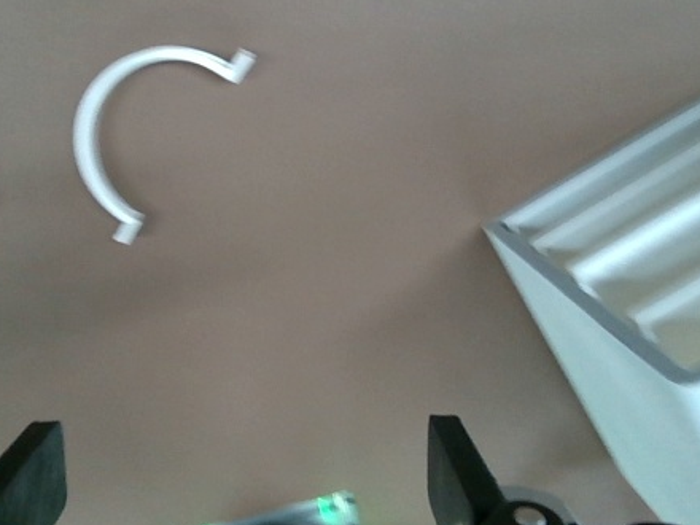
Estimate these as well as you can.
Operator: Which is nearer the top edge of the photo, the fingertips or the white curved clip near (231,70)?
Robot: The white curved clip near (231,70)
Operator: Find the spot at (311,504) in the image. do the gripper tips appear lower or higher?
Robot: Higher
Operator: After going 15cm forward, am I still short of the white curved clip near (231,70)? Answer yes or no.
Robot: Yes
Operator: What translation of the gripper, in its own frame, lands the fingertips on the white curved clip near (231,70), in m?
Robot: Left 0.037m, up 0.137m, forward 0.360m
